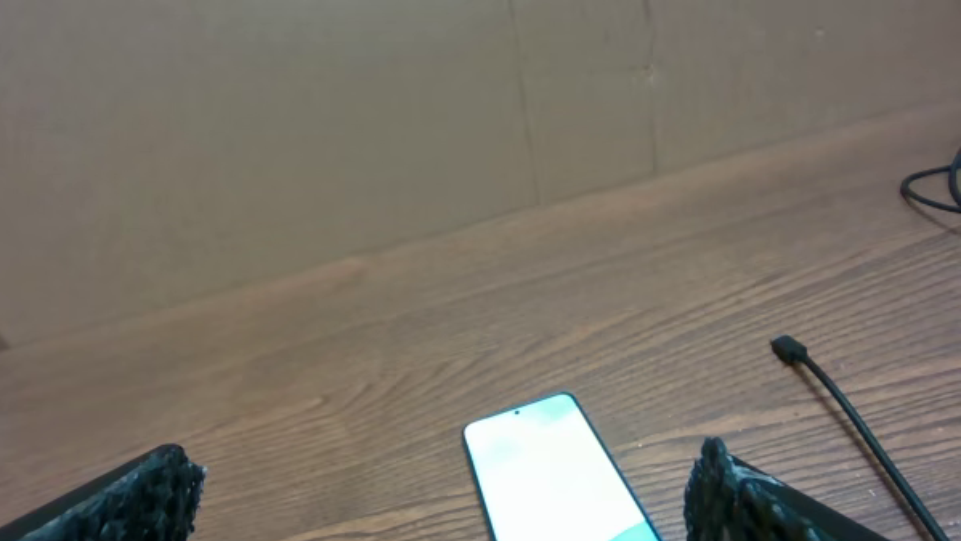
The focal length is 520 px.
1. gap between jaw tips and the phone near column 552, row 482?
8.1 inches
